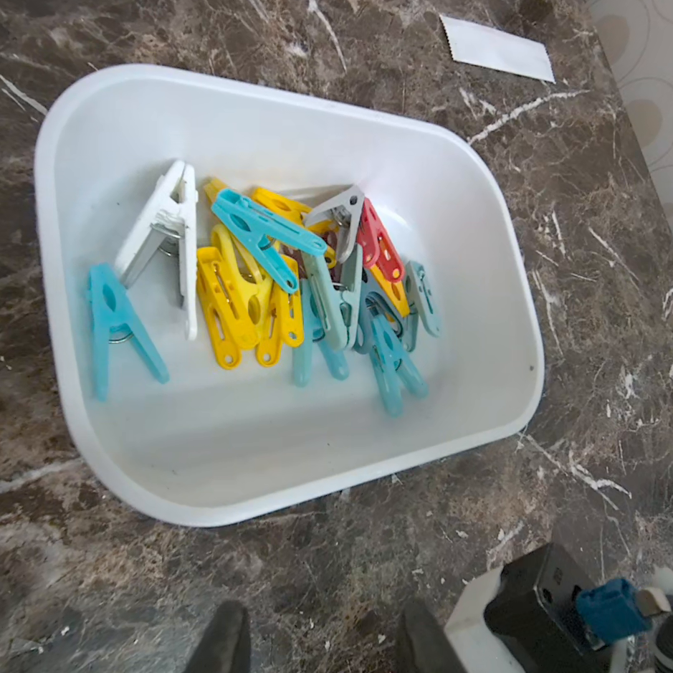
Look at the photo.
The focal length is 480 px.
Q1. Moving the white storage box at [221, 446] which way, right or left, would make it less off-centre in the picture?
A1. right

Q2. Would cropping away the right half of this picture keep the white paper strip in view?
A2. no

